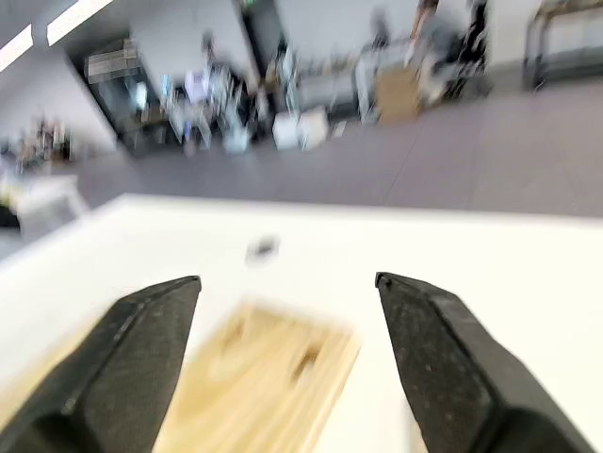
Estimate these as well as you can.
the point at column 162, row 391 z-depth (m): 0.073
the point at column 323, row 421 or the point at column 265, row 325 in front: point at column 323, row 421
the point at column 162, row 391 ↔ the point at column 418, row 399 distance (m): 0.065
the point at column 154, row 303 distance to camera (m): 0.073
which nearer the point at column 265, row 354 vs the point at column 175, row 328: point at column 175, row 328
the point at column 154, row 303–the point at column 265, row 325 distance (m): 0.270
